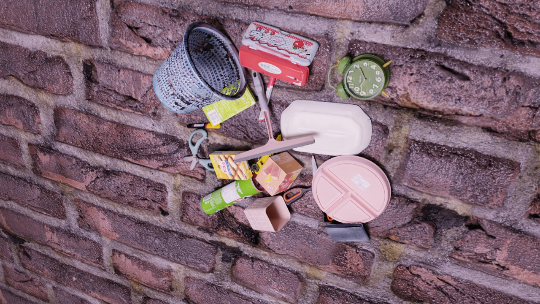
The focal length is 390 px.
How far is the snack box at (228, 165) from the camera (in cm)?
121.5
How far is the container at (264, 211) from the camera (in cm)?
124.1
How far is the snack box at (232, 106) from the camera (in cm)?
115.6
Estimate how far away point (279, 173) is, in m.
1.12
